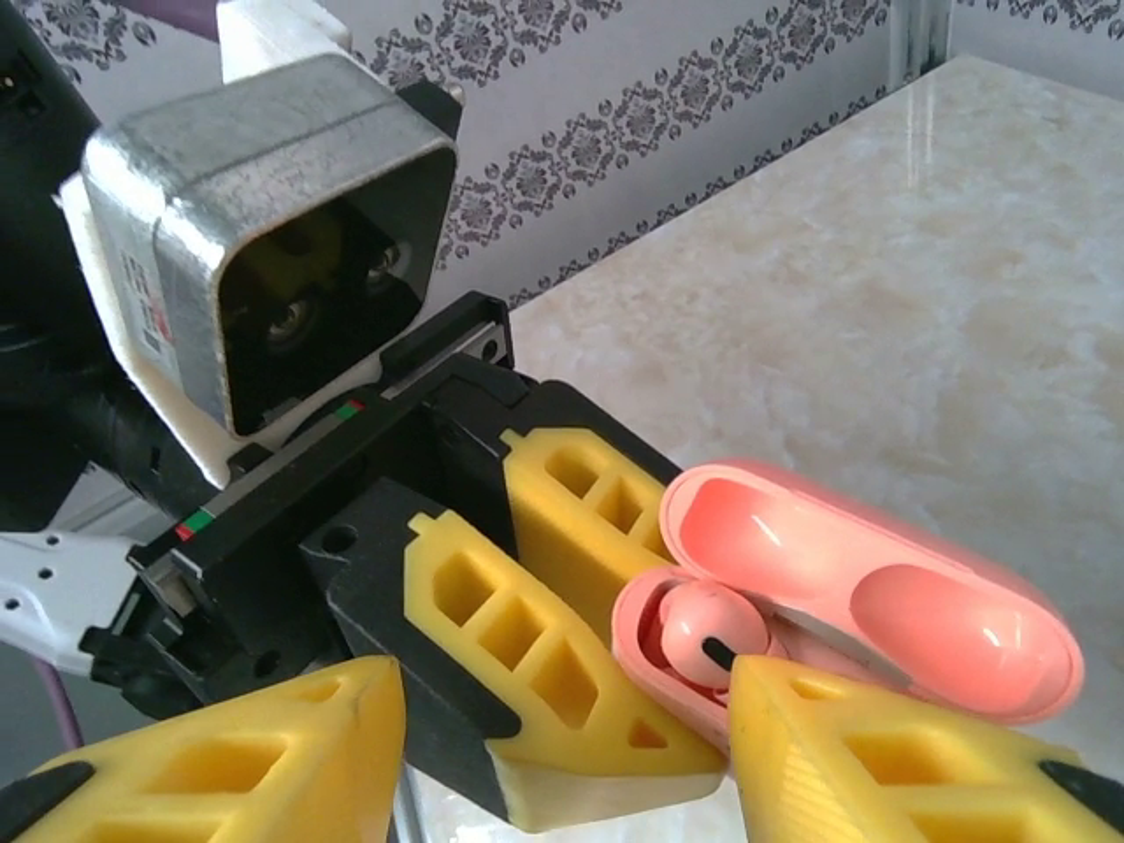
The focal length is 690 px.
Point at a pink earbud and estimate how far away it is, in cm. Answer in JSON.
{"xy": [712, 624], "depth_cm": 10.1}
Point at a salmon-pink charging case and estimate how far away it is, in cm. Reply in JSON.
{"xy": [864, 598], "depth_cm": 10.1}
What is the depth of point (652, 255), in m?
0.635
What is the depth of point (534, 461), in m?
0.132
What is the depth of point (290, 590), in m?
0.127
